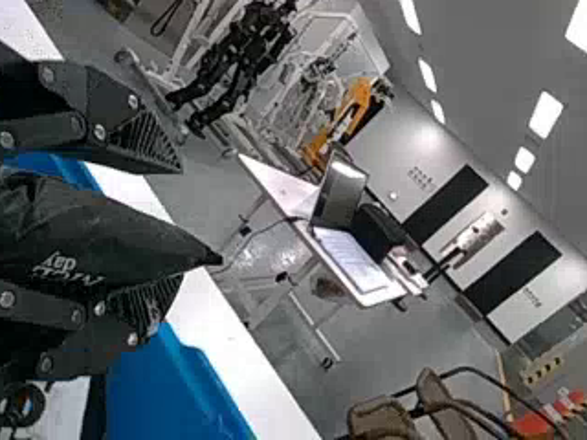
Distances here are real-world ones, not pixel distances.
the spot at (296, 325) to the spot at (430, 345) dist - 253.0cm
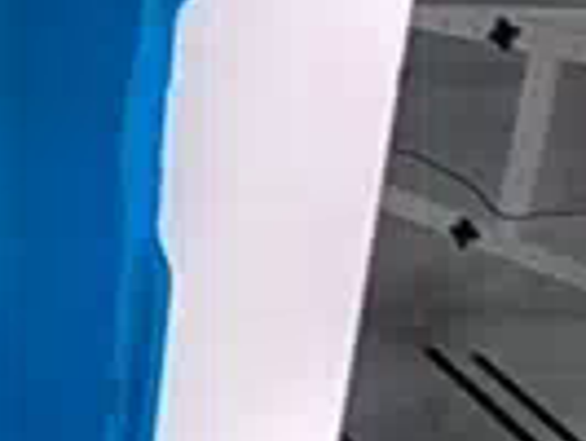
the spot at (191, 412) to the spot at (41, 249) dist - 15.6cm
